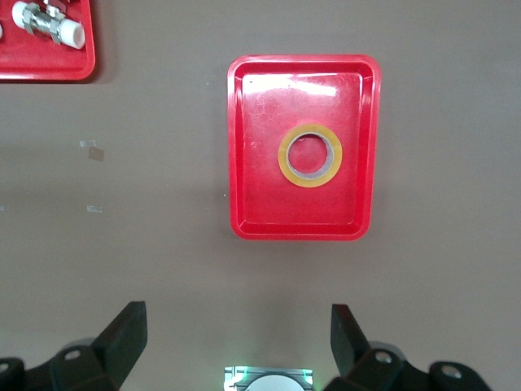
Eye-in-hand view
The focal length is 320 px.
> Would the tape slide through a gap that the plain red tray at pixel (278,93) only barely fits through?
yes
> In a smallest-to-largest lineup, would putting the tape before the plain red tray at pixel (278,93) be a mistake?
no
